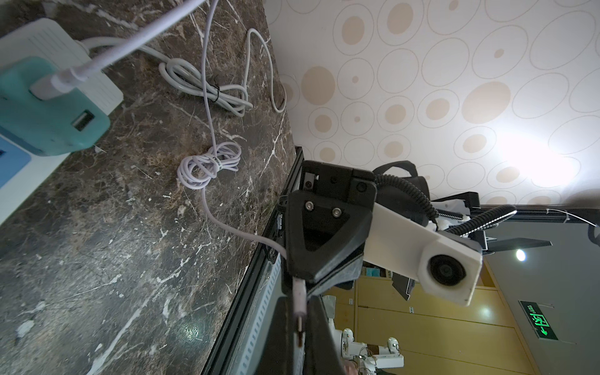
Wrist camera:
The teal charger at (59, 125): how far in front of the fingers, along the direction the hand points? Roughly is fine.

~0.05 m.

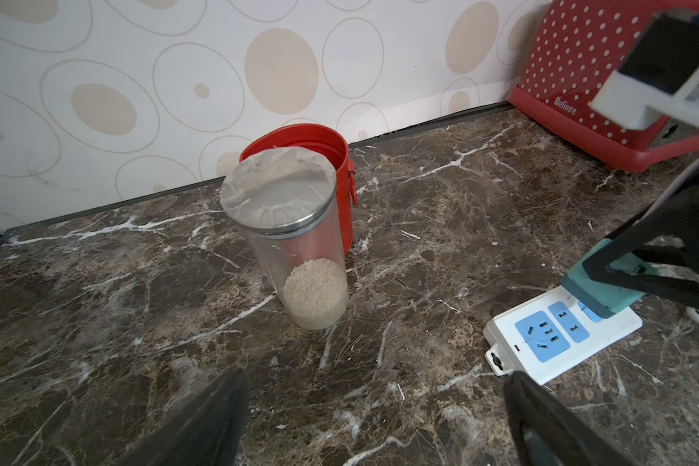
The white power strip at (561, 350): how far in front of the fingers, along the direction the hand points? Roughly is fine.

~0.10 m.

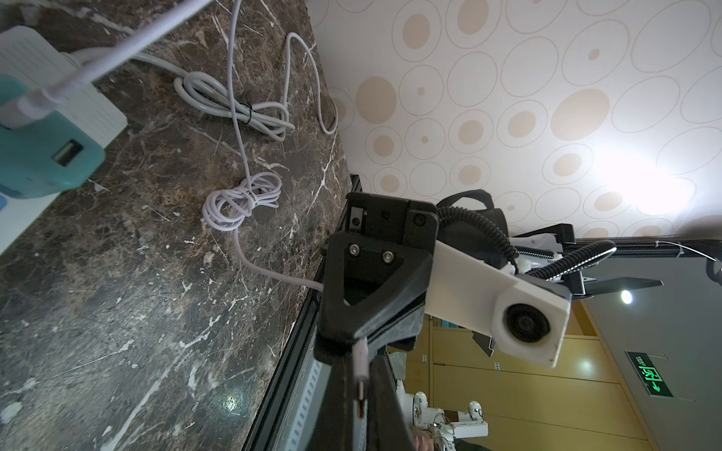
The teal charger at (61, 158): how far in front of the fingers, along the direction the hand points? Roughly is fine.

~0.05 m.

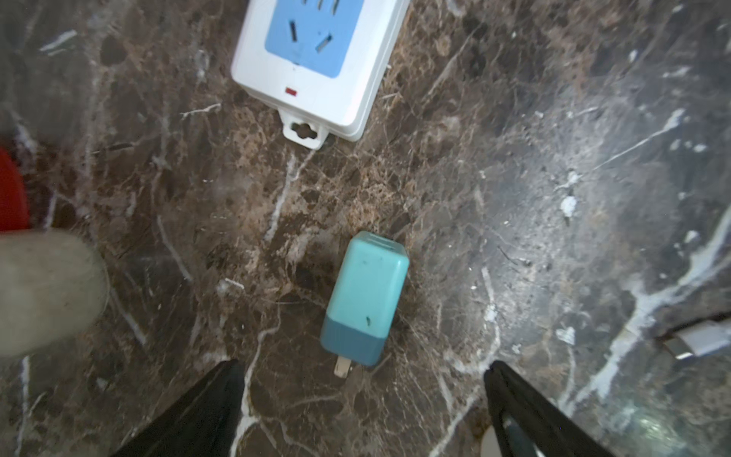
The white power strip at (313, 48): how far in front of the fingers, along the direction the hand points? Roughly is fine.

~0.06 m.

